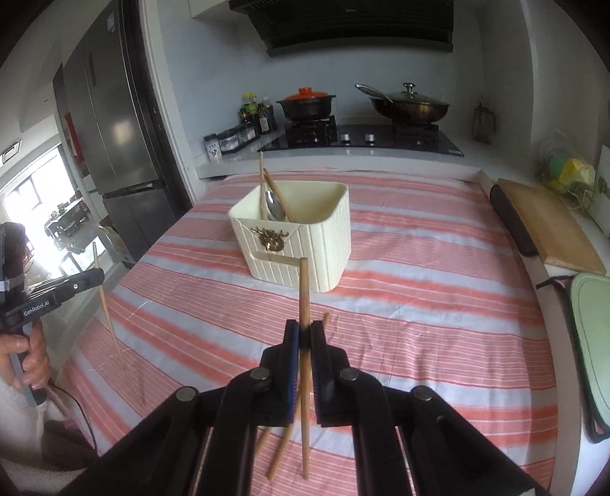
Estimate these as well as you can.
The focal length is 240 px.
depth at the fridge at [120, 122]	29 in
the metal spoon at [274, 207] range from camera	16 in
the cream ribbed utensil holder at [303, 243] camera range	12 in
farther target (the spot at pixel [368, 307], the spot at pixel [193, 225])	the spot at pixel [193, 225]
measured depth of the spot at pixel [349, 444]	7 in
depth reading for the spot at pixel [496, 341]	9 in
